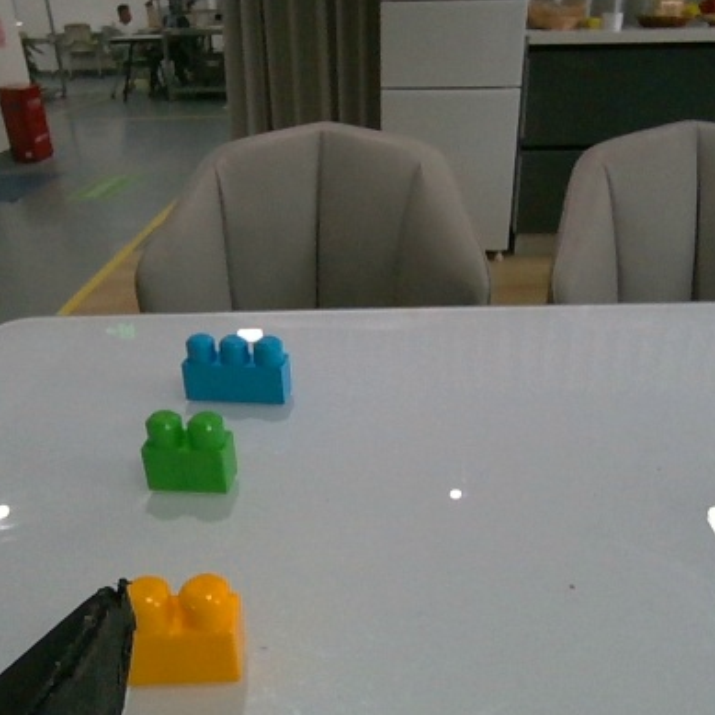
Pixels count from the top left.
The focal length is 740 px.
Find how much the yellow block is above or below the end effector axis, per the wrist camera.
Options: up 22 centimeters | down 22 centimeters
down 22 centimeters
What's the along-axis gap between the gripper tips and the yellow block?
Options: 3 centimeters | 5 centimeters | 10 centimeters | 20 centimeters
20 centimeters
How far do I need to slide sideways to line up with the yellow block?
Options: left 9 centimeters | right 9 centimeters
left 9 centimeters
